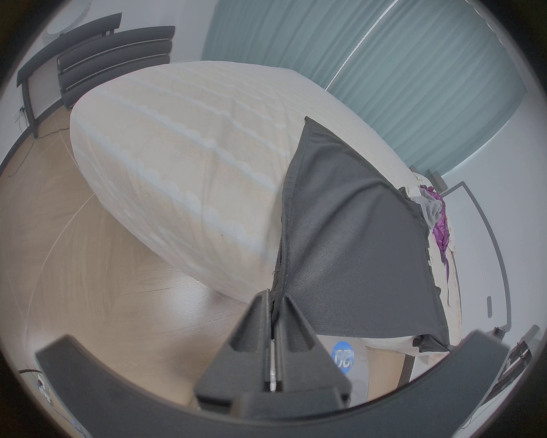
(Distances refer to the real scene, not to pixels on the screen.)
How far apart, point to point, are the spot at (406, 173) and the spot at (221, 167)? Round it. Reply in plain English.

Between the spot at (406, 173) and the spot at (221, 167), the distance is 48 in.

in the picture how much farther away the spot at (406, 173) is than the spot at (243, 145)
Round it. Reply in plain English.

Depth-wise, the spot at (406, 173) exceeds the spot at (243, 145) by 24 in.

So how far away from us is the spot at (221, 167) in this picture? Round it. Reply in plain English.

The spot at (221, 167) lies at roughly 6 in from the camera.

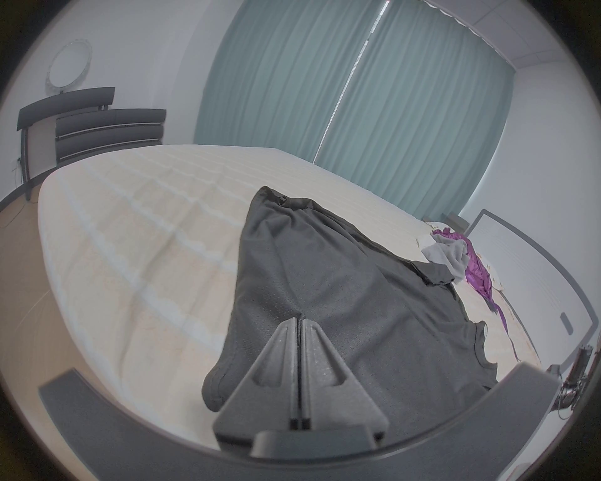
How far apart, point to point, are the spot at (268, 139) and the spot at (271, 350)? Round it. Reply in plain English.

Between the spot at (268, 139) and the spot at (271, 350), the distance is 75 in.

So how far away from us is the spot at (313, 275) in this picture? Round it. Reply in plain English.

The spot at (313, 275) lies at roughly 8 in from the camera.

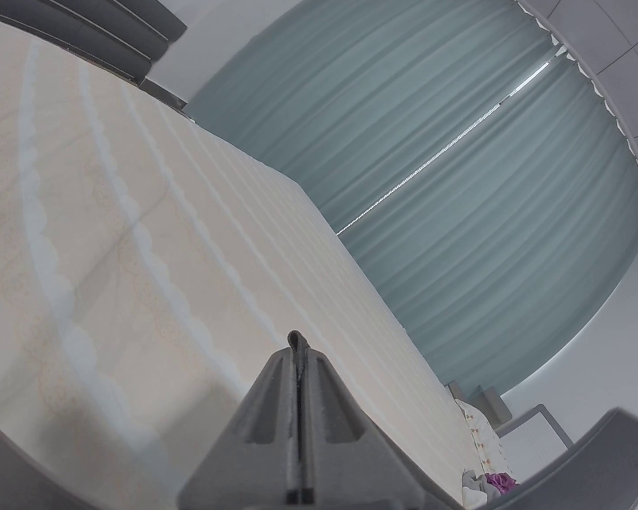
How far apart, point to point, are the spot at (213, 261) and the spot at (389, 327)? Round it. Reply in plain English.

Between the spot at (213, 261) and the spot at (389, 327), the distance is 27 in.

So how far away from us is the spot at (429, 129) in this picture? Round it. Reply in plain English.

The spot at (429, 129) lies at roughly 48 in from the camera.

